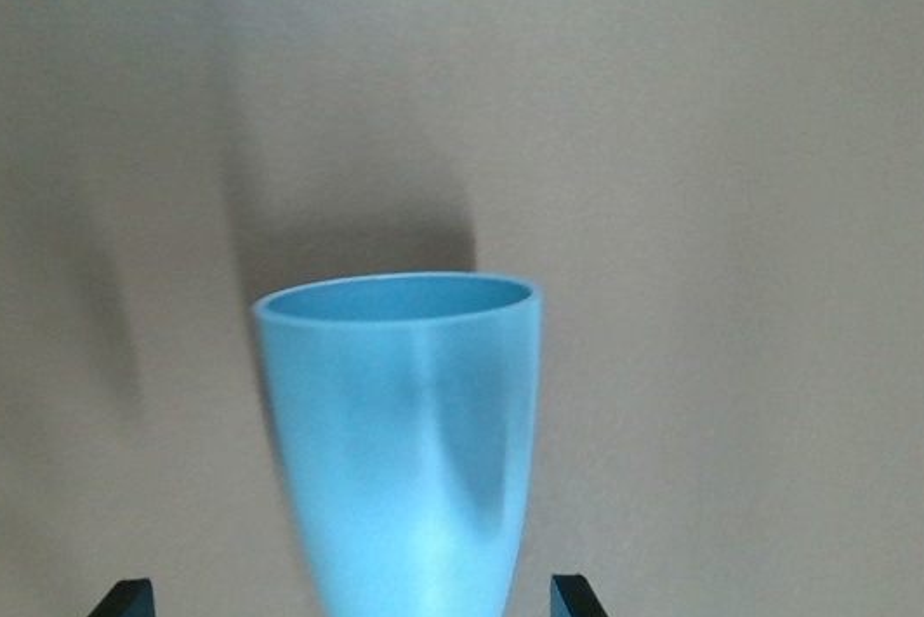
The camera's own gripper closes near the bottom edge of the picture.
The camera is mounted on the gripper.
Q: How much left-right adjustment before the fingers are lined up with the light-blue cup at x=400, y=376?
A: 0.011 metres to the right
